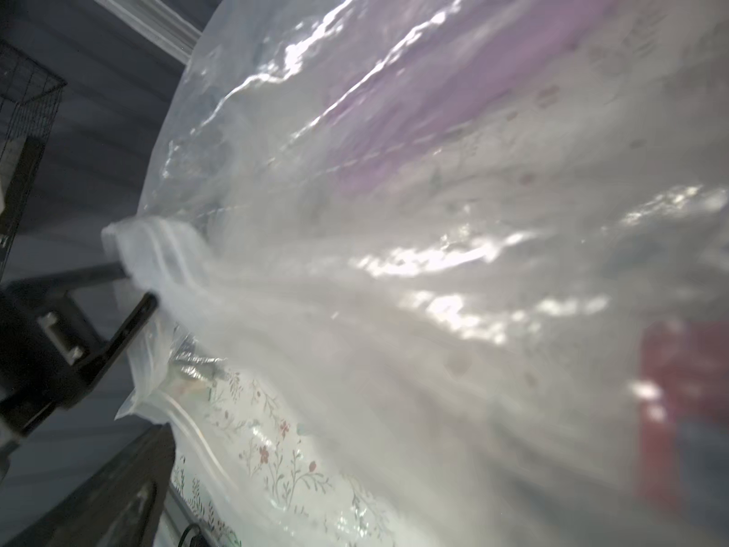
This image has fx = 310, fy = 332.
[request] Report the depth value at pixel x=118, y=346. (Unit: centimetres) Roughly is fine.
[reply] 15 centimetres or so.
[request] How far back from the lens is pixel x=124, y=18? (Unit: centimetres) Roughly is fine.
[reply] 47 centimetres.
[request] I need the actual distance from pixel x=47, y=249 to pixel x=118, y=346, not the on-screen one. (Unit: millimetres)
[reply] Roughly 421 millimetres in a straight line.
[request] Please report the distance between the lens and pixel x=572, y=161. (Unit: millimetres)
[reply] It's roughly 218 millimetres from the lens.
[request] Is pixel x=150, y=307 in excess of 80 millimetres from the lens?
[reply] Yes
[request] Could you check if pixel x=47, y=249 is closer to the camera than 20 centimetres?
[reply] No
